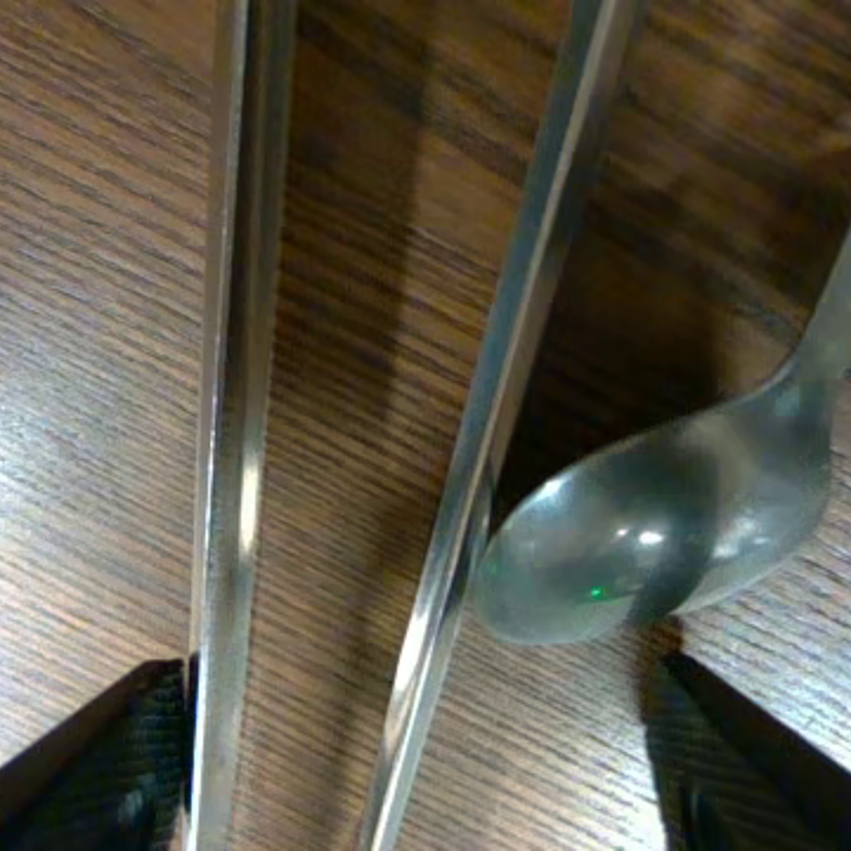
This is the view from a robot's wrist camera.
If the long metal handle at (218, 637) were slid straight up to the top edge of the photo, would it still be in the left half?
yes
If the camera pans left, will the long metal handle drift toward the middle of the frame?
yes
